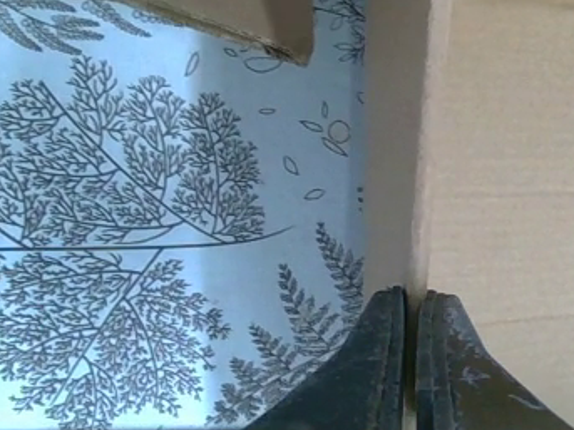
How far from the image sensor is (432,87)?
0.133 meters

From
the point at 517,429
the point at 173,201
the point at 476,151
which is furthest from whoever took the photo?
the point at 173,201

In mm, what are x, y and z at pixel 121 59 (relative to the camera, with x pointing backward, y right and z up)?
(-209, -44, 43)

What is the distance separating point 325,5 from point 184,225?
0.261 ft

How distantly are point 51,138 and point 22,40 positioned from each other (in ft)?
0.084

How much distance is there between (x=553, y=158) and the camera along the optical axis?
19.8 cm

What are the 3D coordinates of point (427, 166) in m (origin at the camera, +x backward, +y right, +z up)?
(-0.135, 0.027, 0.009)

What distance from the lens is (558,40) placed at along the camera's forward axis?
0.635 ft

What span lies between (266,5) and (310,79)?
4.7 centimetres

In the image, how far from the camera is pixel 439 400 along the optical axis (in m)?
0.086

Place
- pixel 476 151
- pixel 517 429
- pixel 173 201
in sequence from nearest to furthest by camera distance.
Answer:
pixel 517 429 → pixel 476 151 → pixel 173 201

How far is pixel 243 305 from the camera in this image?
0.231m

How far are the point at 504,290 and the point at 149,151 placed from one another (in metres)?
0.109

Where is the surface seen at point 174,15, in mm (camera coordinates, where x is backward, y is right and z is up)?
(-172, -24, 45)

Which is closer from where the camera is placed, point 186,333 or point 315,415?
point 315,415

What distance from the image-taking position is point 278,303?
0.769 feet

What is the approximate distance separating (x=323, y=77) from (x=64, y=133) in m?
0.076

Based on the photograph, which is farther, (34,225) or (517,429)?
(34,225)

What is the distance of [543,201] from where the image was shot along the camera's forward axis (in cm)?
20.0

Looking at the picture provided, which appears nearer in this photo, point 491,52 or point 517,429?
point 517,429

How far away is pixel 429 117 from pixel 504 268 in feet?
0.276

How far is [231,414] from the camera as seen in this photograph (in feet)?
0.758

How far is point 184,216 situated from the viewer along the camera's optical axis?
0.221m
